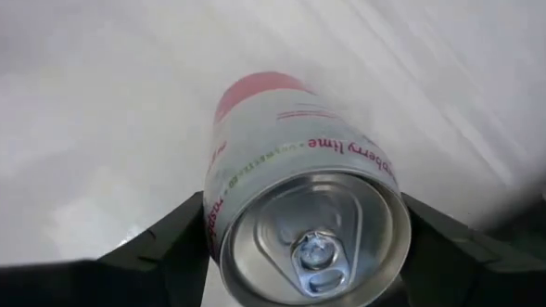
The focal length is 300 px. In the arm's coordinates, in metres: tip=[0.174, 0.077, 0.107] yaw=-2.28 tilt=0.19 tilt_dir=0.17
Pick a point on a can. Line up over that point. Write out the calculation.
Can: at (307, 217)
Where the gripper would land: (303, 209)
Offset right in the picture ≈ 0.002 m
Offset up in the picture ≈ 0.008 m (as if seen from straight overhead; perspective puts the point's pixel below the landing spot)
Picture right, in the arm's axes = (cos(yaw), sin(yaw)) = (cos(-2.28), sin(-2.28)) = (-0.651, -0.759)
Picture up, in the arm's axes = (-sin(yaw), cos(yaw)) = (0.759, -0.651)
Move = offset right * picture right + offset up * picture up = 0.002 * (-0.651, -0.759) + 0.008 * (0.759, -0.651) = (0.005, -0.007) m
Target = tip + move = (0.174, 0.077) + (0.005, -0.007) = (0.179, 0.070) m
Length of the move = sqrt(0.005^2 + (-0.007)^2) = 0.009 m
Lined up already (within 0.02 m)? 0.009 < 0.02, so yes
